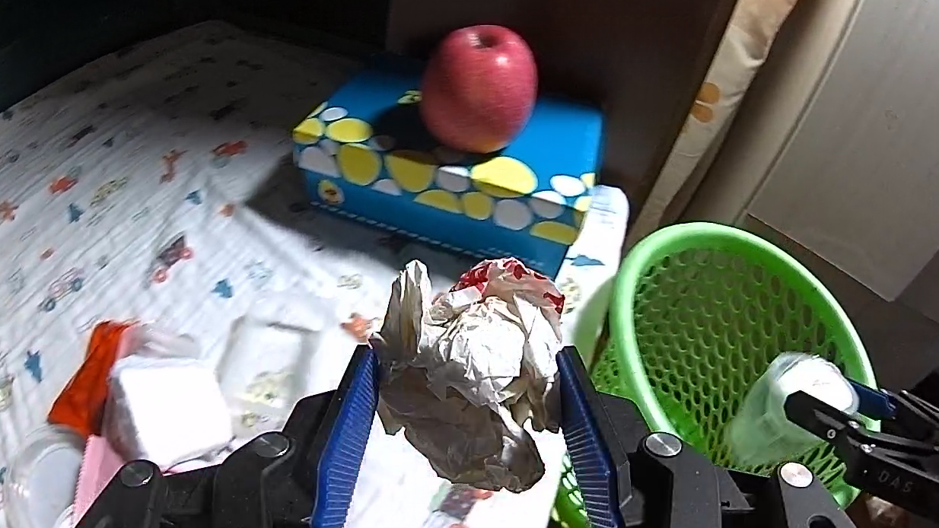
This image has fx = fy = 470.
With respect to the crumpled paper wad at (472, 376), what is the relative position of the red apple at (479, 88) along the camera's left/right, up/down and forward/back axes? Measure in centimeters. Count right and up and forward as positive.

(+0.8, +12.7, +17.9)

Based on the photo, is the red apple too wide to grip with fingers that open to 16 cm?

no

